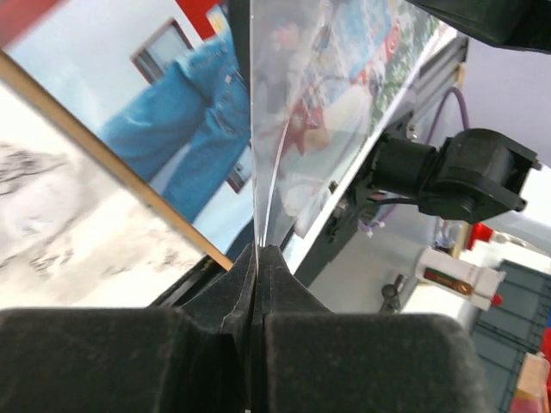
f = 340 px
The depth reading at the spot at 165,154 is 0.181m.
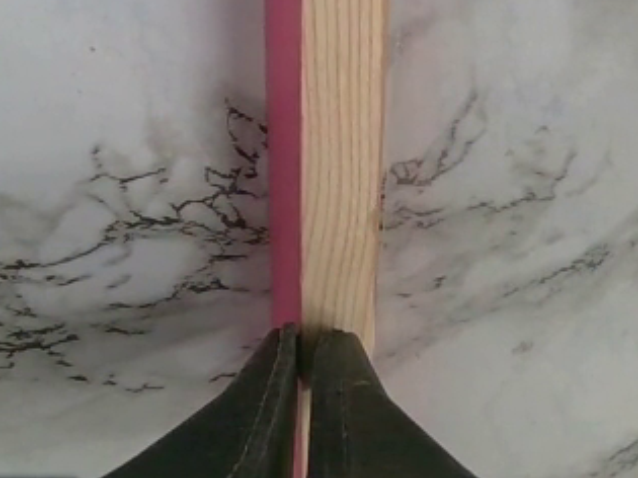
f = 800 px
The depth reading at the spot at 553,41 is 0.166m.
